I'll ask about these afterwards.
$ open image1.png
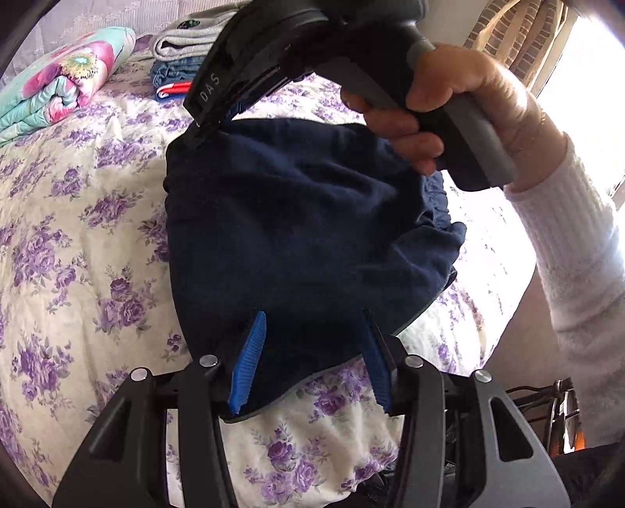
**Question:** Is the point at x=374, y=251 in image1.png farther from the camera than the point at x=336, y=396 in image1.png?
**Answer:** Yep.

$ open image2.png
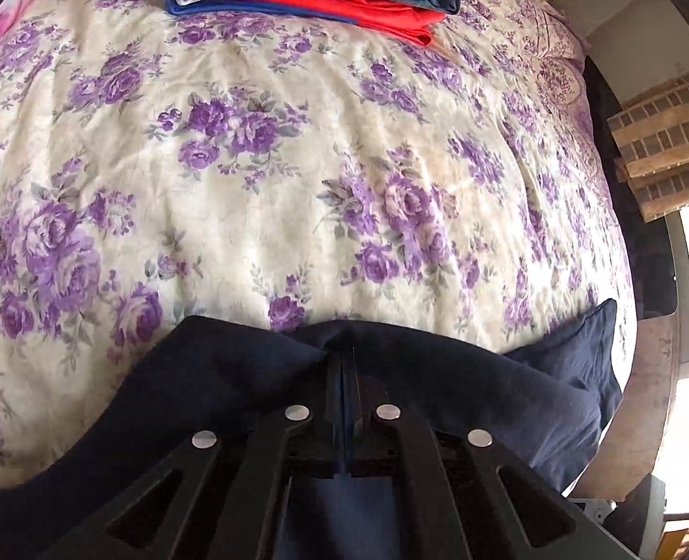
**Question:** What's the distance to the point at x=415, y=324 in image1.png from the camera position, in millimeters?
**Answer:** It's 187 mm away.

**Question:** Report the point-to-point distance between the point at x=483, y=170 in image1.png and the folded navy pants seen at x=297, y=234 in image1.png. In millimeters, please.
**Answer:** About 122 mm.

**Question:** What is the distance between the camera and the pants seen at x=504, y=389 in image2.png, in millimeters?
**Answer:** 125 mm.

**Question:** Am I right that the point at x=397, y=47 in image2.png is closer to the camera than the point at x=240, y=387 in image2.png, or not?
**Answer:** Nope.

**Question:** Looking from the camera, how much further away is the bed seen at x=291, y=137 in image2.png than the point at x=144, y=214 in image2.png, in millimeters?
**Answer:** Roughly 31 mm farther from the camera.

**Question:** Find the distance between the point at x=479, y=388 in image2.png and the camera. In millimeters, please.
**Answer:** It's roughly 123 mm from the lens.

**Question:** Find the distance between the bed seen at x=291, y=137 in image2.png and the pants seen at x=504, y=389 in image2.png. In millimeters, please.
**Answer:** It's about 160 mm.

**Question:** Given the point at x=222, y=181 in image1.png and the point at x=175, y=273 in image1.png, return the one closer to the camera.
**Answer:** The point at x=175, y=273 in image1.png is the nearer one.

